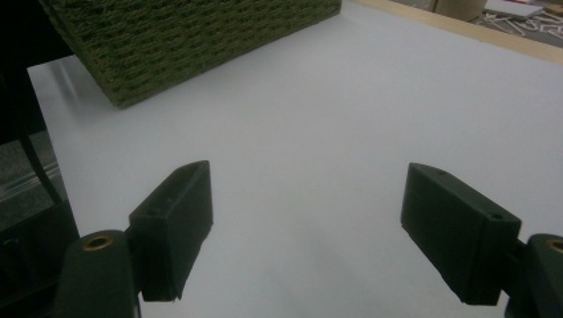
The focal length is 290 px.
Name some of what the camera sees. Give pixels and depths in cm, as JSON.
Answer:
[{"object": "basket", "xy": [185, 40], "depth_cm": 33.9}]

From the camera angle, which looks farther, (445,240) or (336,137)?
(336,137)

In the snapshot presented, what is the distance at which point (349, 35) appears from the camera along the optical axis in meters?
0.42

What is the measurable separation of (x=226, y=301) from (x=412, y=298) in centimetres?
11.6

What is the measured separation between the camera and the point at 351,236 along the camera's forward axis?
0.21 metres

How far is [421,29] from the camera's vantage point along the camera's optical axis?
42.0cm

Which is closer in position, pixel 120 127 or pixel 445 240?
pixel 445 240

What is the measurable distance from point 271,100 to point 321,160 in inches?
4.23

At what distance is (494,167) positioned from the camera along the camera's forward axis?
0.24 metres

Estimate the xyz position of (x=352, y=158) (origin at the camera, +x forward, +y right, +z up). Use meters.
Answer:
(0.259, 0.064, 0.001)

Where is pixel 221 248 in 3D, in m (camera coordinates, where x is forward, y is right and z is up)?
(0.209, -0.043, -0.065)

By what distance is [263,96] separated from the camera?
13.12 inches

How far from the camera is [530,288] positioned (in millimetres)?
60

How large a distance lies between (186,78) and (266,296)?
0.929 feet

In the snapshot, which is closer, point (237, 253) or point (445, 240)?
point (445, 240)

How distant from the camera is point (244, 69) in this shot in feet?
1.23

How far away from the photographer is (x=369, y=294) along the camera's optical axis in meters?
0.18
